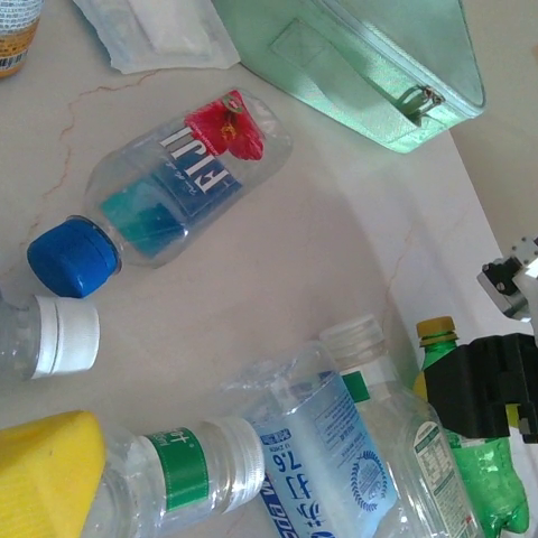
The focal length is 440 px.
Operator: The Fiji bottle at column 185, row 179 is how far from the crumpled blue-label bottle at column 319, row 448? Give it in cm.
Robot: Around 14.4 centimeters, point to point.
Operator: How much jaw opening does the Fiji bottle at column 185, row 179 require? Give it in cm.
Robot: About 5.1 centimeters across.
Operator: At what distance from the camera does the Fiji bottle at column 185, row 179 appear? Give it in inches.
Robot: I'd say 8.2 inches.
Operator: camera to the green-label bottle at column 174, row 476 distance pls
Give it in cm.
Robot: Maybe 17.1 centimeters.
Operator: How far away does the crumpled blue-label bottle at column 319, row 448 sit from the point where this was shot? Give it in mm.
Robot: That's 212 millimeters.
